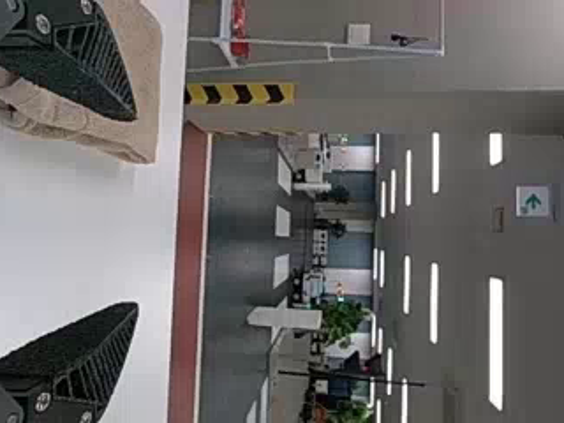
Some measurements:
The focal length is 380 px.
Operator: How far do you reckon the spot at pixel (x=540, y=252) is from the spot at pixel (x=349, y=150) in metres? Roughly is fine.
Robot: ~9.7 m.
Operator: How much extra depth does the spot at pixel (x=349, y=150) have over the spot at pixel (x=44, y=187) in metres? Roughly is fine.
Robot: ~12.1 m.
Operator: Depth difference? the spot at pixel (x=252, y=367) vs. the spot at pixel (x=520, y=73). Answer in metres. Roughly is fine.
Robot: ~3.0 m.
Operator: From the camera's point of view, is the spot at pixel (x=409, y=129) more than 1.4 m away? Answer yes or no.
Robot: Yes.
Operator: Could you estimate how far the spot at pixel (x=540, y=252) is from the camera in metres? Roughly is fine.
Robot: ~3.0 m.
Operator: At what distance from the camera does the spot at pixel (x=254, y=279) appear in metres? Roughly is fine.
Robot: ~5.2 m.
